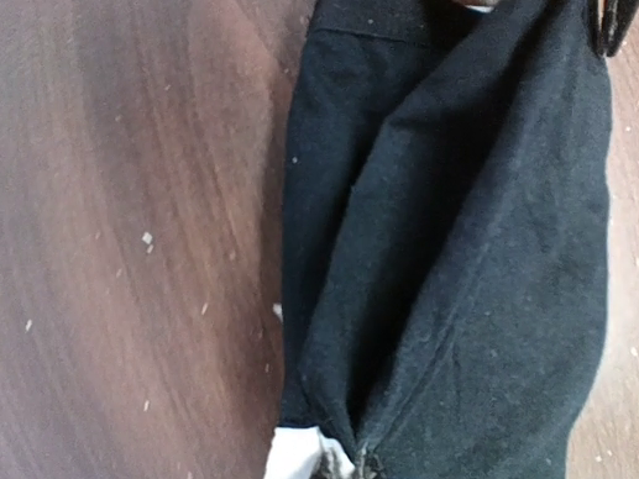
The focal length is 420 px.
For this image, determine the depth of the spot at (166, 24). (in centimetres) 12.8
How much distance separates the camera from the spot at (292, 199) (centimetres)? 12.1
Please report the distance between the lens and the spot at (614, 308). (in centimetres) 12.6
What's the depth of the spot at (449, 419) in this frame (centimetres)? 11.3
Looking at this photo, what's the depth of the spot at (548, 296) (centimetres)? 12.0
depth from camera for the spot at (162, 101)
(in centimetres) 12.7
What's the camera's distance to the spot at (425, 442) (centimetres)? 11.2
